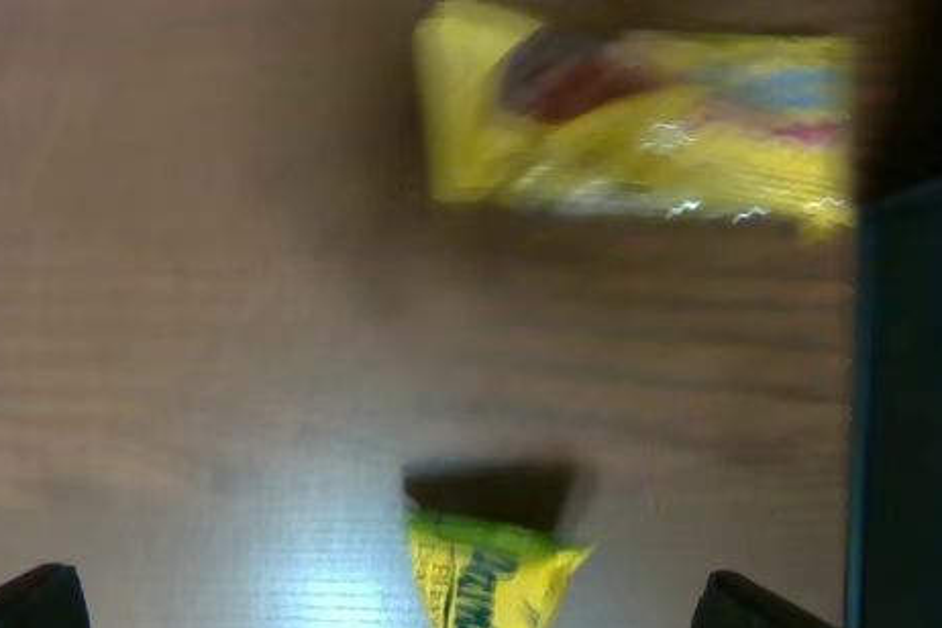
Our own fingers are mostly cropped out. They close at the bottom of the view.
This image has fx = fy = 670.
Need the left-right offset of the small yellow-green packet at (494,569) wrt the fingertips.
Just about 0.031 m to the right.
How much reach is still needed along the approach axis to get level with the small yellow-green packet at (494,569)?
Around 0.069 m forward.
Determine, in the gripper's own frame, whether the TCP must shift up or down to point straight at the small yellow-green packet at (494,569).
Move down.
